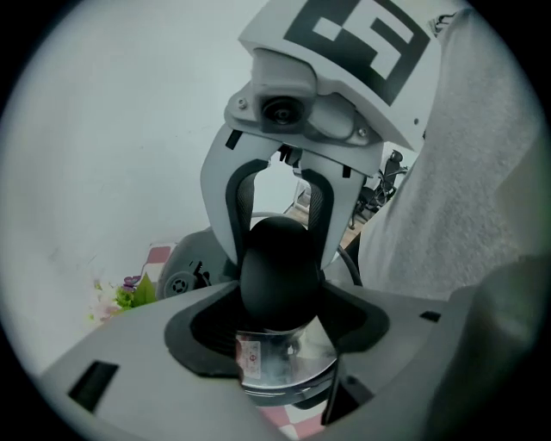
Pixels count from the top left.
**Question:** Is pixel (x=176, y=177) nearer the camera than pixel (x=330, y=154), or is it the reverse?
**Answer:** pixel (x=330, y=154)

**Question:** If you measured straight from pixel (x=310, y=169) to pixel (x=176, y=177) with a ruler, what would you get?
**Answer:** approx. 422 millimeters

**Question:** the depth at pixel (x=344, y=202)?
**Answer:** approx. 103 millimeters

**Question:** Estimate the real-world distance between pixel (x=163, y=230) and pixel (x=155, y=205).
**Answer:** approx. 96 millimeters

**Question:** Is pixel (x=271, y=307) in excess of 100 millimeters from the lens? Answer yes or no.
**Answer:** no

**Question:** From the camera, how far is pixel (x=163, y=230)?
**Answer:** approx. 362 millimeters

